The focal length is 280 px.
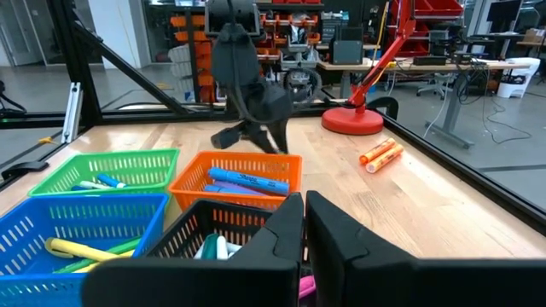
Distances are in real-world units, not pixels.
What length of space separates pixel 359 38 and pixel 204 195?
2358 millimetres

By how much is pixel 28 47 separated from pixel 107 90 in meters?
2.190

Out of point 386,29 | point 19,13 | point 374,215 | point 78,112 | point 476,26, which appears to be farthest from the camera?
point 19,13

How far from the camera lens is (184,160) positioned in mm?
515

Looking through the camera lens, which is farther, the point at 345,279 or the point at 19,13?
the point at 19,13

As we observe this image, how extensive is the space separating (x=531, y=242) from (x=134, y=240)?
1.500 ft

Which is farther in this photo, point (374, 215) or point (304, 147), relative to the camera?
point (304, 147)

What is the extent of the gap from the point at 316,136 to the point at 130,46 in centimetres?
460.7

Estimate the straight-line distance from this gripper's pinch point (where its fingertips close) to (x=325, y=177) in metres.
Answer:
0.359

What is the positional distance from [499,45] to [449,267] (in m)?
4.681

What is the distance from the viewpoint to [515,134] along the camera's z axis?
2.635 m

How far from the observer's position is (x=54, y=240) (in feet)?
0.971

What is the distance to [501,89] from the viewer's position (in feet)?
11.698

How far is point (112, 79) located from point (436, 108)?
4.567 meters

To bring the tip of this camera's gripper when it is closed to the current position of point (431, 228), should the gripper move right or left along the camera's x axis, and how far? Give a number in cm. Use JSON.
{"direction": "right", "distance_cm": 18.7}

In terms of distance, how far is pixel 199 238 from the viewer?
295mm

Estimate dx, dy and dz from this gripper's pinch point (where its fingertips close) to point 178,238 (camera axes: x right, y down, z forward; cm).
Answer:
(-10.2, 6.1, 15.6)

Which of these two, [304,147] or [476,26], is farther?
[476,26]

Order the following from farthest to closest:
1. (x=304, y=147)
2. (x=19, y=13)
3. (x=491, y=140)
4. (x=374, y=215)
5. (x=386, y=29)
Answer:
(x=19, y=13), (x=386, y=29), (x=491, y=140), (x=304, y=147), (x=374, y=215)

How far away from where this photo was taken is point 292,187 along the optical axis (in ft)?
1.196

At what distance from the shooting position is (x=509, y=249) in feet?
1.023

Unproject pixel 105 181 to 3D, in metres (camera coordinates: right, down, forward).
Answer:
(-0.245, 0.037, 0.401)

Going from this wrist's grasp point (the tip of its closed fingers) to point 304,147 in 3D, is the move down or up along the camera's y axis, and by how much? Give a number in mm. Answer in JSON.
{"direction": "up", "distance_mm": 34}

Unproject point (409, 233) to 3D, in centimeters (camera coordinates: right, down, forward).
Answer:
(16.5, 9.5, 33.8)

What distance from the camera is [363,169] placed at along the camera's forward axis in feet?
1.600

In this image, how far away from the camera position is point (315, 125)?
0.693 meters

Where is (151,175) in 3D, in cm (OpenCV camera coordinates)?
(-18.4, 2.9, 41.6)
